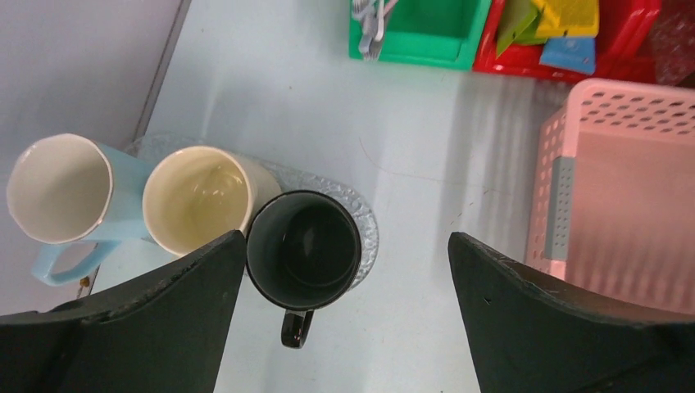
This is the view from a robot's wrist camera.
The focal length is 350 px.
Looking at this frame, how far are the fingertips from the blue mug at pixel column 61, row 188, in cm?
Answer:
26.8 cm from the fingertips.
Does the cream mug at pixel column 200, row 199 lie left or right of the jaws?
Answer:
Left for the cream mug at pixel column 200, row 199.
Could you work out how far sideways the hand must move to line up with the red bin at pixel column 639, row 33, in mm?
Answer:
Roughly 246 mm to the right for the red bin at pixel column 639, row 33.
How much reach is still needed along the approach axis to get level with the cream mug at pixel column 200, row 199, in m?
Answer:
Roughly 0.148 m ahead of the tips.
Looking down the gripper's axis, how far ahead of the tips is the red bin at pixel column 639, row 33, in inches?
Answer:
8.4 in.
